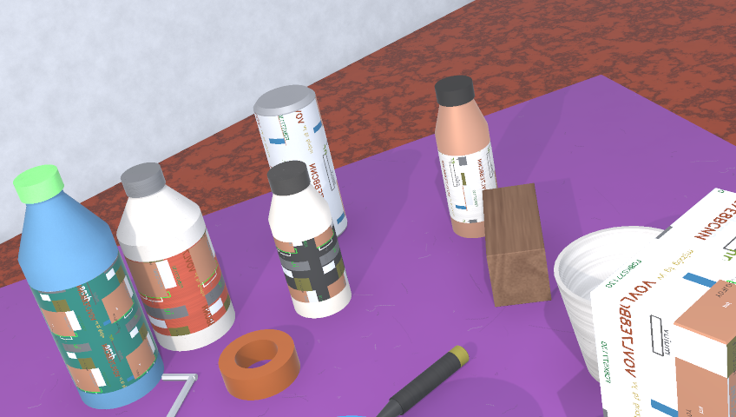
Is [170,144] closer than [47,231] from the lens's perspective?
No

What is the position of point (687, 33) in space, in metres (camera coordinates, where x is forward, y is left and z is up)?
(3.174, -1.056, 0.578)

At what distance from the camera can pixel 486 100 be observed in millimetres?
3046

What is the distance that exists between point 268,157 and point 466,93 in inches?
7.03

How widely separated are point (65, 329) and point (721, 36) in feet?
9.372

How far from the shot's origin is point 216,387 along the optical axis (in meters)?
0.700

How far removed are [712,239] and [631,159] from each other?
0.421 metres

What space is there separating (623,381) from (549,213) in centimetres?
37.2

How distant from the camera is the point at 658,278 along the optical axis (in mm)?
432

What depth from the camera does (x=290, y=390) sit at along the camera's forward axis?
26.75 inches

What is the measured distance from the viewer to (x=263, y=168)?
2.954 metres

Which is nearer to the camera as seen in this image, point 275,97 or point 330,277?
point 330,277

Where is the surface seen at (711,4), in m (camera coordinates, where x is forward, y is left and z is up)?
(3.343, -1.194, 0.708)

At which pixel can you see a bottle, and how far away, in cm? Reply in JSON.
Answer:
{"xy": [85, 294], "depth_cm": 65.6}

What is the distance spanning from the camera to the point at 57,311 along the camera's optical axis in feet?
2.167

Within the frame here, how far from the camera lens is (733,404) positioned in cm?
40.7

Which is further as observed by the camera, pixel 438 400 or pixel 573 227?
pixel 573 227

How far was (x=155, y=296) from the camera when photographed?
72.3cm
